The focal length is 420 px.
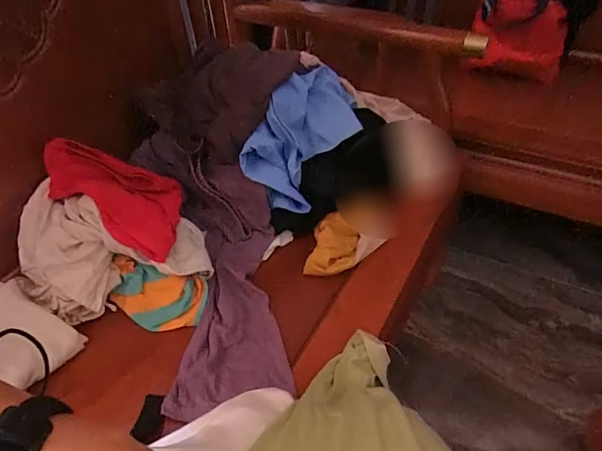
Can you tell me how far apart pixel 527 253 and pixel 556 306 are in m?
0.152

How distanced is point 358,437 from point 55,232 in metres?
0.474

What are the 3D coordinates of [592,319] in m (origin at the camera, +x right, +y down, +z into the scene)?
(0.719, 0.232, 1.049)

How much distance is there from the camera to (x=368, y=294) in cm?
62.2

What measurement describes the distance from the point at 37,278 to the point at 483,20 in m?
1.138

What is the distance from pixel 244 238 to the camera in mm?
697

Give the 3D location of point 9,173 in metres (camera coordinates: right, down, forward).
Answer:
(-0.435, -0.078, 0.623)

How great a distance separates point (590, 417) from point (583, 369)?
117 millimetres

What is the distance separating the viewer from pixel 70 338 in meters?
0.561

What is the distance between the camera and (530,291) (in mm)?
1094

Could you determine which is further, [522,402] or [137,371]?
[522,402]

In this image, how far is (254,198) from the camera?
25.88 inches

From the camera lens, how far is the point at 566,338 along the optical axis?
1011mm

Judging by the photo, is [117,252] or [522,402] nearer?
[117,252]

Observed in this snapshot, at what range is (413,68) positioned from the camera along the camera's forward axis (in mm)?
890

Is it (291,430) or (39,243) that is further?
(39,243)

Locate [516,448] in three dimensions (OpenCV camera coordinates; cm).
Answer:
(42.8, 44.4, 84.3)

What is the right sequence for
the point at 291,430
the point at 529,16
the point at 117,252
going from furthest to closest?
the point at 529,16, the point at 117,252, the point at 291,430

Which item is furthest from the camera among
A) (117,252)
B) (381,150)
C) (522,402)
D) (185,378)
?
(522,402)

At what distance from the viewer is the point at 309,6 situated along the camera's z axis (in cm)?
84.3

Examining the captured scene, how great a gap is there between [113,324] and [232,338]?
182mm

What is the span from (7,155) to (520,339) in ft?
3.631

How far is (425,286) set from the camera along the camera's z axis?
1.087 metres
